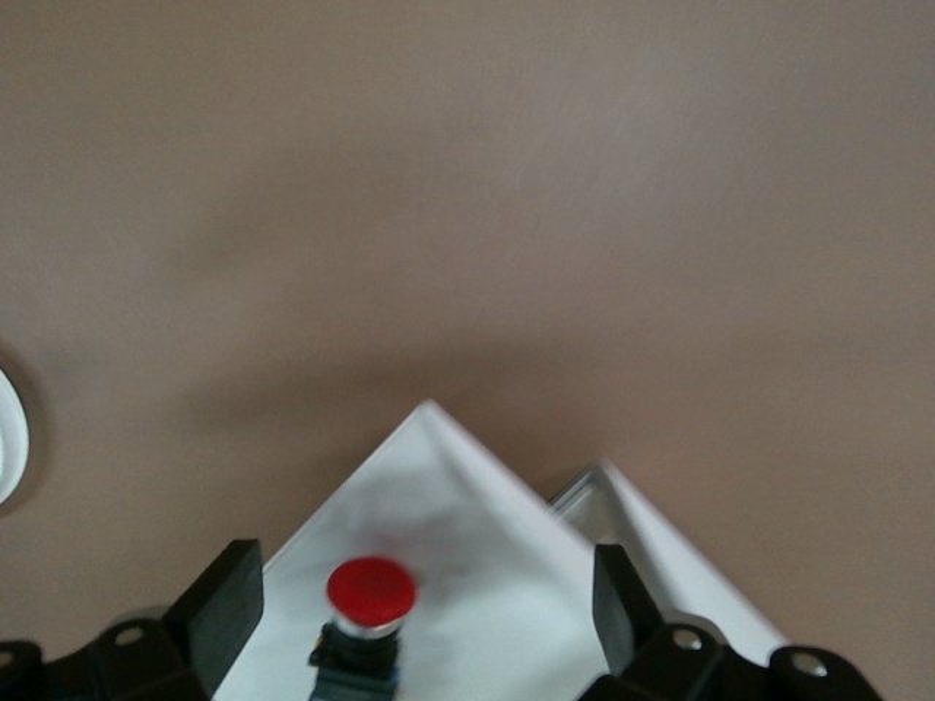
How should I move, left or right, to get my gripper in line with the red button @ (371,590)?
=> Confirmed: left.
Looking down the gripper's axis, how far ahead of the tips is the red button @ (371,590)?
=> I'd say 3 inches.
